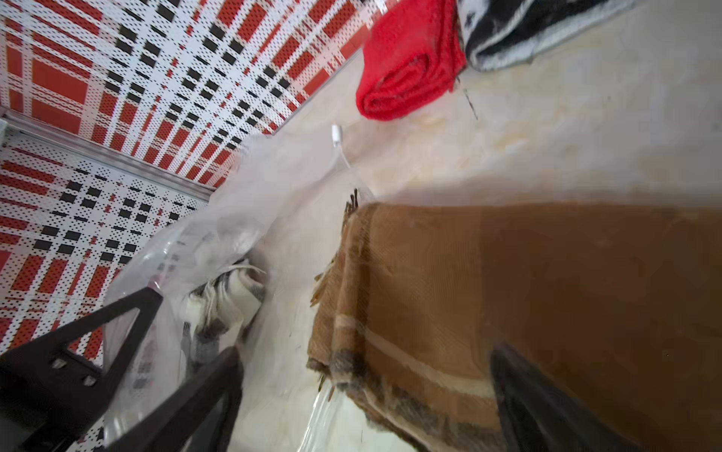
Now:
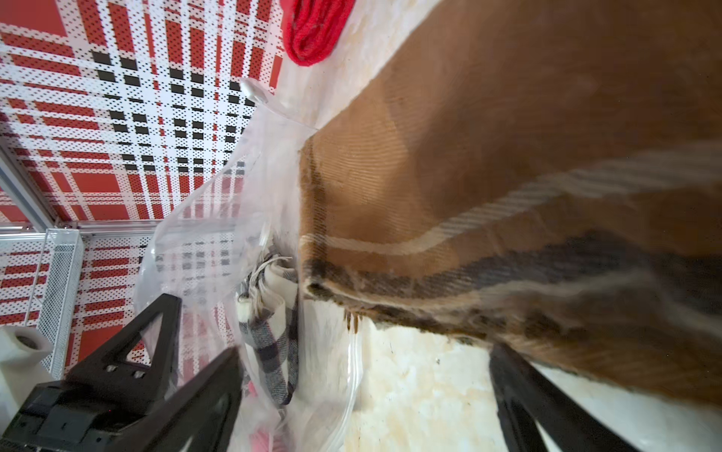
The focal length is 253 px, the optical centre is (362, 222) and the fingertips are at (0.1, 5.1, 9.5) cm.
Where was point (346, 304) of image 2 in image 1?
[367, 414]
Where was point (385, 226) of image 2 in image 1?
[425, 344]
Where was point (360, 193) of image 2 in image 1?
[408, 296]
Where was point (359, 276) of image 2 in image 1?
[393, 393]
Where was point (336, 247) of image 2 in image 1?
[372, 344]
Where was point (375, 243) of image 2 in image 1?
[409, 355]
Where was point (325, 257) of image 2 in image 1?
[364, 354]
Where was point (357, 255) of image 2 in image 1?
[392, 364]
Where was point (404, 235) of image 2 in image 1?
[444, 366]
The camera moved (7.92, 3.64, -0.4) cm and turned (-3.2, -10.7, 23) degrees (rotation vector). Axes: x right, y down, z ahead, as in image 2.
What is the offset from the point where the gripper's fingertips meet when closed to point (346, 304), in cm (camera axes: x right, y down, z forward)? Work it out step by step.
In image 1: (367, 414)
Lens distortion: small
Without the rotation = (367, 414) rotated by (3.2, 10.7, -23) degrees = (486, 375)
Disparity in x = 486 - 346 = 140 px
Pixels from centre = 486 - 362 = 124 px
Depth = (focal length · move right - pixels from centre · move ahead) / disparity = (253 · 7.92 - 124 · (-0.4)) / 140 = (2003.76 - (-49.6)) / 140 = 2053.36 / 140 = 14.7 cm
Right of the camera ≈ -0.9 cm
Down from the camera ≈ 4.4 cm
Offset = (right, down, depth) - fingertips = (-0.9, 4.4, 14.7) - (0.1, 5.1, 9.5) = (-1.0, -0.7, 5.2) cm
Would closing now pinch that exact spot? no
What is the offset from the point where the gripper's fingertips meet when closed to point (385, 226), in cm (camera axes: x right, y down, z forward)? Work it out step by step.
In image 1: (425, 344)
Lens distortion: small
Without the rotation = (425, 344) rotated by (3.2, 10.7, -23) degrees = (519, 291)
Disparity in x = 519 - 385 = 134 px
Pixels from centre = 519 - 362 = 157 px
Depth = (focal length · move right - pixels from centre · move ahead) / disparity = (253 · 7.92 - 157 · (-0.4)) / 134 = (2003.76 - (-62.8)) / 134 = 2066.56 / 134 = 15.4 cm
Right of the camera = (x - centre x) · depth / focal length = (385 - 362) · 15.4 / 253 = 1.4 cm
Down from the camera = (y - centre y) · depth / focal length = (226 - 222) · 15.4 / 253 = 0.2 cm
Offset = (right, down, depth) - fingertips = (1.4, 0.2, 15.4) - (0.1, 5.1, 9.5) = (1.3, -4.9, 5.9) cm
Would closing now pinch that exact spot? no
